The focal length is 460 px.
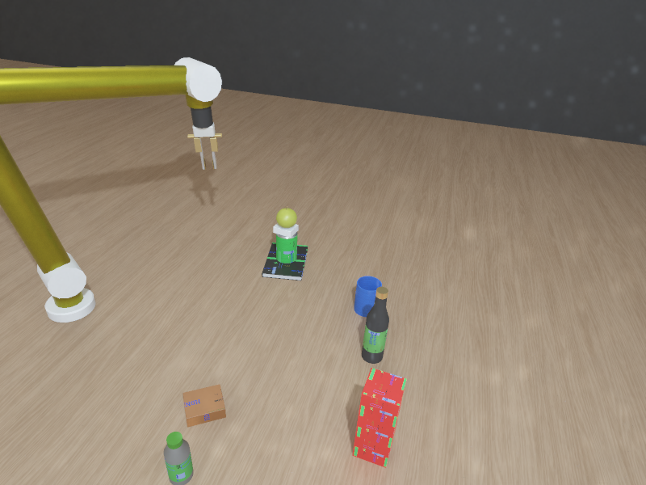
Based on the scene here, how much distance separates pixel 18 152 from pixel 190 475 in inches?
83.28

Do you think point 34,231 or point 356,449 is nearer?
point 356,449

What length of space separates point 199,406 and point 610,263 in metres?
1.583

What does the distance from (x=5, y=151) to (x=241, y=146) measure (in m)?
1.577

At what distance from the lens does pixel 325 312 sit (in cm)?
142.0

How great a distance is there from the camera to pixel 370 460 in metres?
1.002

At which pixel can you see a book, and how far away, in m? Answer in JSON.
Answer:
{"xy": [285, 269], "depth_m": 1.572}

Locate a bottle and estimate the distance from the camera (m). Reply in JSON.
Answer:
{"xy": [178, 459], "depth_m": 0.894}

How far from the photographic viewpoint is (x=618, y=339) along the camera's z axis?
139.1 cm

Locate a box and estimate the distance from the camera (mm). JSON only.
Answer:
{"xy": [378, 416], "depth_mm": 923}

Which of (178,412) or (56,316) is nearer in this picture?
(178,412)

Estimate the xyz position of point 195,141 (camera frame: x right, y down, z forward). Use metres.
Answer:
(-0.391, -0.310, 1.394)

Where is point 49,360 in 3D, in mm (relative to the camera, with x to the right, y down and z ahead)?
(-716, 310, 1196)

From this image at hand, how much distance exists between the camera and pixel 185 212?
1906mm

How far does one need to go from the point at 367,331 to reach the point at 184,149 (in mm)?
1719

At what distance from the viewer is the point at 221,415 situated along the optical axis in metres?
1.071

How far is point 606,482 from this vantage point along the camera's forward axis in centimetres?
99.7

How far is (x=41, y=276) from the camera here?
1.274 metres

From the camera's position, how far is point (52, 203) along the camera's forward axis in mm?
1906

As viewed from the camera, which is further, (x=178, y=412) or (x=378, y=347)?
(x=378, y=347)
